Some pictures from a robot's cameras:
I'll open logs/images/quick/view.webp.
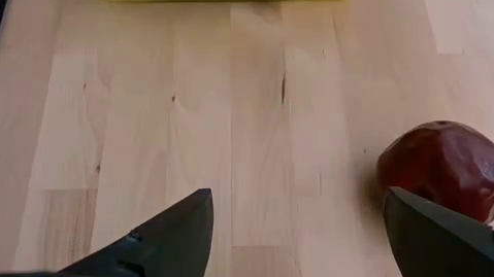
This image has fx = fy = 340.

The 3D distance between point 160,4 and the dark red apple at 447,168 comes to 26 cm.
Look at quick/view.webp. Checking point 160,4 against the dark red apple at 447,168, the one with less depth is the dark red apple at 447,168.
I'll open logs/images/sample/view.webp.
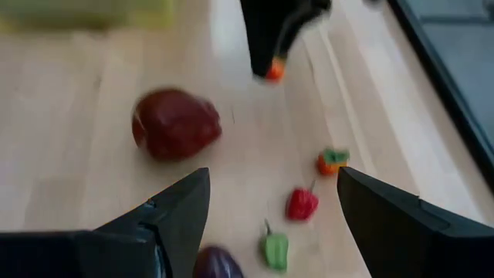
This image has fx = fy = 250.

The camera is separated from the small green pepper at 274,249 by 23 cm.
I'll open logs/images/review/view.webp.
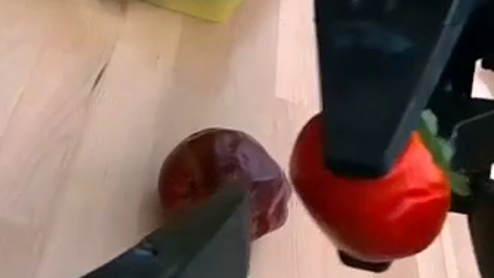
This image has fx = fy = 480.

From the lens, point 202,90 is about 41 cm away.
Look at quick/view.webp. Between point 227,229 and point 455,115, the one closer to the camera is point 227,229.
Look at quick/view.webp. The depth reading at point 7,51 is 27 cm.
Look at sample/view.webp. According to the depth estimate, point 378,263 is 8 cm from the camera.
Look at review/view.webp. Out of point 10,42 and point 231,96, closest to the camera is point 10,42.
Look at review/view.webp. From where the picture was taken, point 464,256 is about 43 cm away.
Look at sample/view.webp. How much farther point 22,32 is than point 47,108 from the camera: 4 cm.
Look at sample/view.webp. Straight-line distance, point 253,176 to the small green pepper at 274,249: 8 cm.
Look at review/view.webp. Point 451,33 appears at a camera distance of 10 cm.
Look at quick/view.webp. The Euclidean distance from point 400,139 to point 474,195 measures 5 cm.
